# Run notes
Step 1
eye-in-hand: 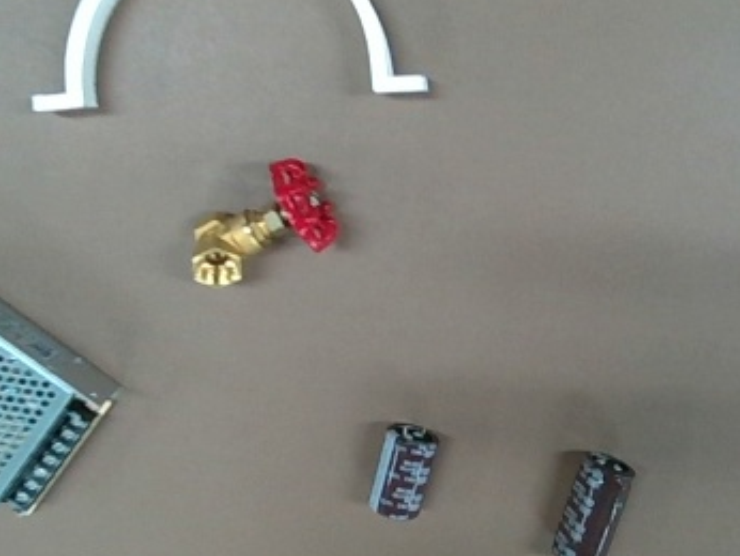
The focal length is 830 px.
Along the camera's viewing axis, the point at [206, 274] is 42.9 cm out.
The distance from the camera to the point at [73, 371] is 45.4 cm.
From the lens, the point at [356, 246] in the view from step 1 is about 45.7 cm away.
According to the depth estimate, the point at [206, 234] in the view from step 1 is 43.7 cm from the camera.
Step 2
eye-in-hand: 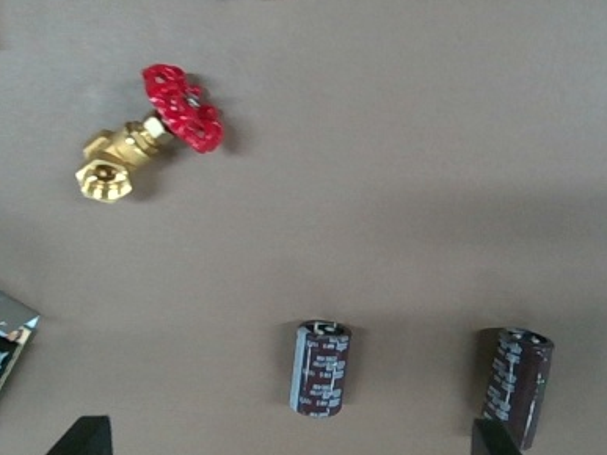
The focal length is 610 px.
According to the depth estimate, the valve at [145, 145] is 31.3 cm from the camera.
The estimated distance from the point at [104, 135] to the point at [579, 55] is 26.0 cm.
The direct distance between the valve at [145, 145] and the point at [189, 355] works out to 12.6 cm.
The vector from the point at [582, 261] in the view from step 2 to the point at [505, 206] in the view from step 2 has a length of 5.5 cm.
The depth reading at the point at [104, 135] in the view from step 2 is 32.6 cm.
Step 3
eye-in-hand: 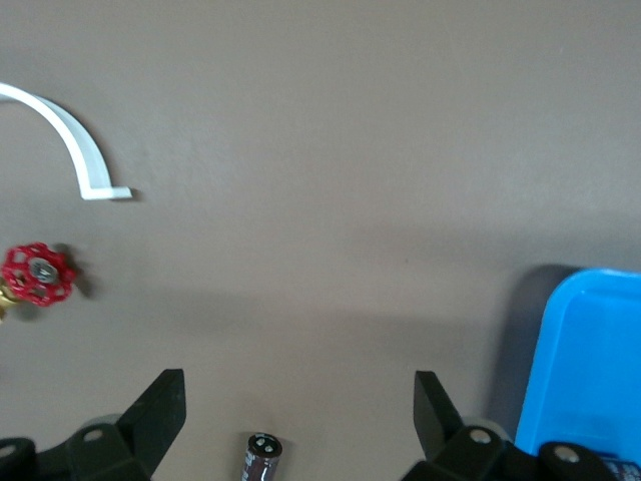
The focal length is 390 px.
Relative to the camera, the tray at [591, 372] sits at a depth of 31.8 cm.
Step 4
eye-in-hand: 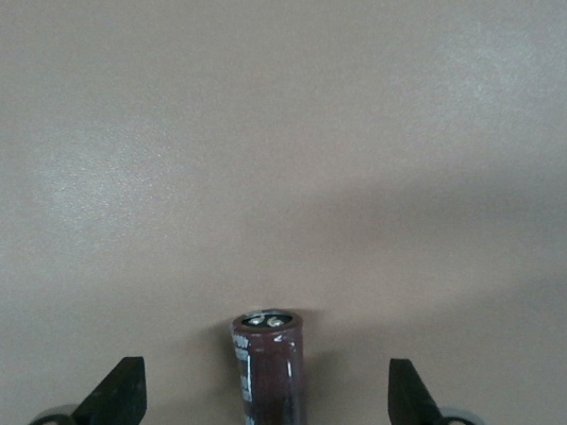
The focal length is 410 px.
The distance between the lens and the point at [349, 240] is 18.2 cm.
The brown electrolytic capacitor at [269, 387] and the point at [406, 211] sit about 9.3 cm from each other.
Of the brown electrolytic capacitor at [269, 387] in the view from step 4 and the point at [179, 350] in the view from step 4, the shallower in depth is the brown electrolytic capacitor at [269, 387] in the view from step 4.
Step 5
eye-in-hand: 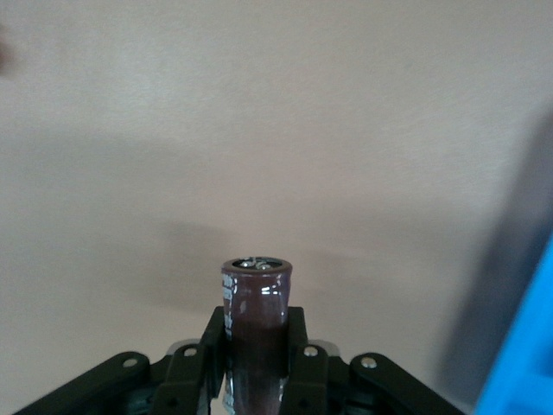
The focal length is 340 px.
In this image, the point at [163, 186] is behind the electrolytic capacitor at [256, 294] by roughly 9.6 cm.
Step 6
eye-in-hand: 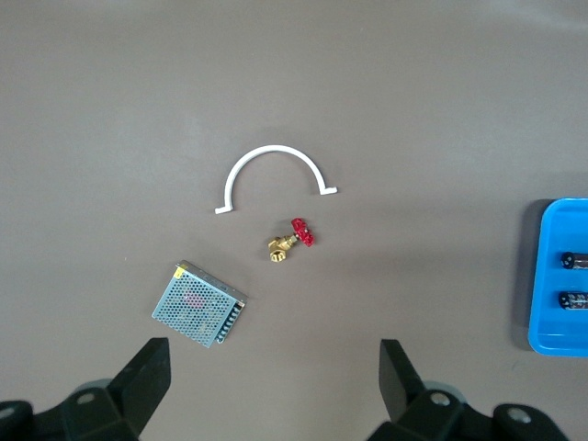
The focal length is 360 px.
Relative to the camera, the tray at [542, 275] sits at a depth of 56.9 cm.
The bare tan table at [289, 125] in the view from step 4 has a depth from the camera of 18.0 cm.
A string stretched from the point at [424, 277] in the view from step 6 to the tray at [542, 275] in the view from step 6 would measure 18.2 cm.
